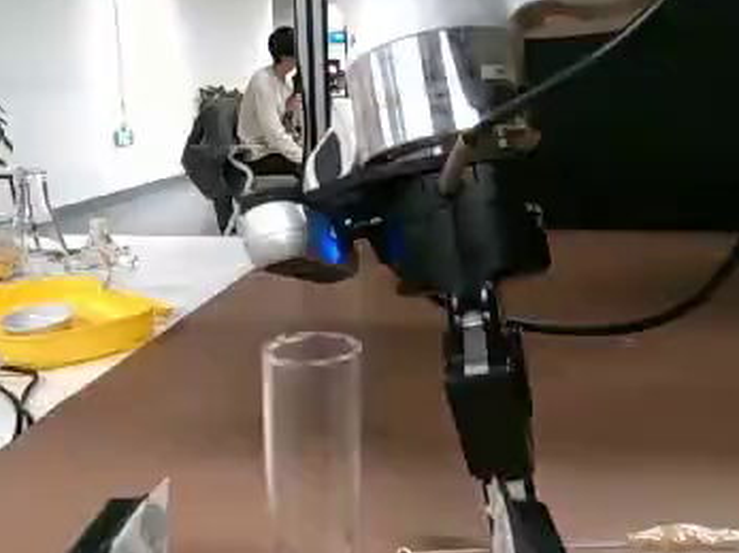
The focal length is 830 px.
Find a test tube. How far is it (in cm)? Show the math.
Pixel: (311, 369)
Opposite edges: (271, 544), (358, 544)
Span in the image = 358 - 271 = 87 px
True span ≈ 1.9 cm
Distance from the camera = focal length · true span / span in the image = 830 · 1.9 / 87 = 18.1 cm
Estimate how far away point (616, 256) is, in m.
1.054
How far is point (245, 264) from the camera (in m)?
1.065
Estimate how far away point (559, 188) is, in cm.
125.1
